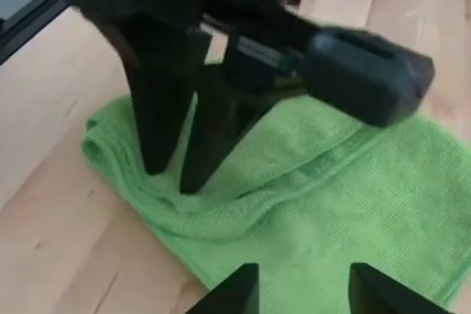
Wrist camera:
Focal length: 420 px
[request] Will moving the gripper forward by 3 inches overshoot the bright green microfiber towel at x=332, y=193 at the fingertips?
[1] Yes [2] No
[reply] 2
[request] Toward which side of the image, left or right, must the bright green microfiber towel at x=332, y=193 move to be horizontally centred?
[1] left [2] right
[reply] 1
